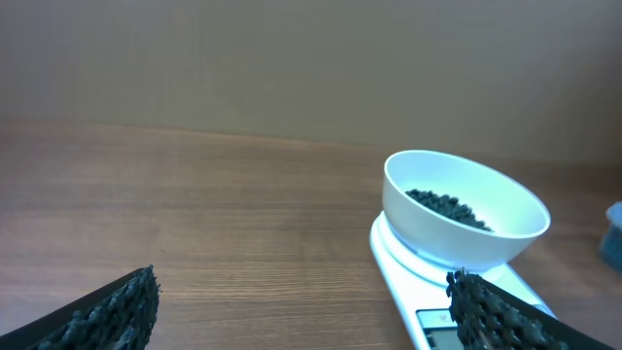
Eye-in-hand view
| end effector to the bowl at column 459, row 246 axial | 6.0 in. |
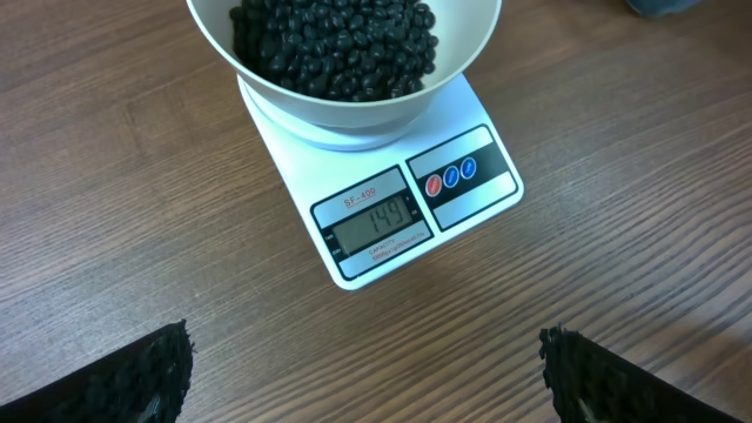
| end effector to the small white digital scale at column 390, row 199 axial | 6.5 in. |
